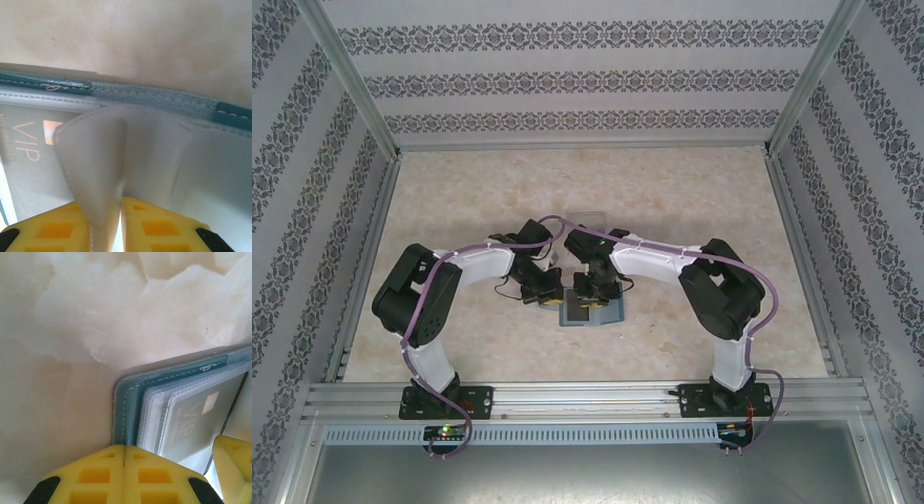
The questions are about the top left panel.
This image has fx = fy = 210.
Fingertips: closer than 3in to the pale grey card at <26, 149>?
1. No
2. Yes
2
